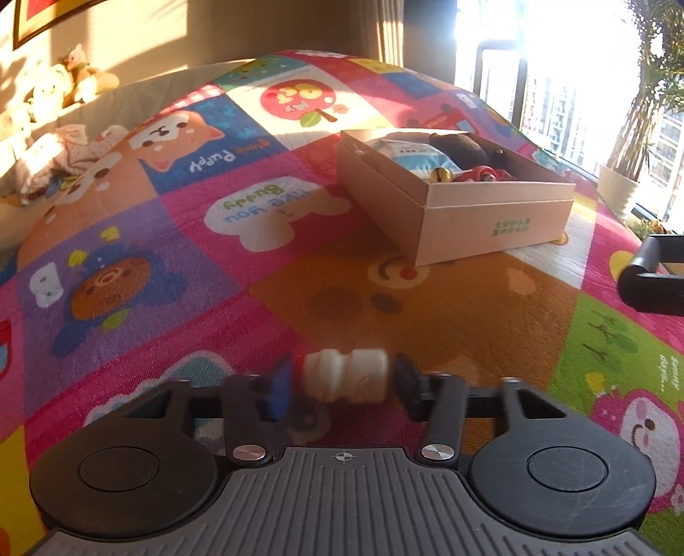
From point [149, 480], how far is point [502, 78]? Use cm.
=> roughly 353.5 cm
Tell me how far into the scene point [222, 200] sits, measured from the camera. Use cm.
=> roughly 33.7 cm
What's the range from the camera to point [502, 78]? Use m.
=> roughly 2.406 m
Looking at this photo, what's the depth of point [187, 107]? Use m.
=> roughly 0.420 m
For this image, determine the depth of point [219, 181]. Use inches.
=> roughly 13.9 in
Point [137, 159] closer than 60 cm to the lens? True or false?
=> true
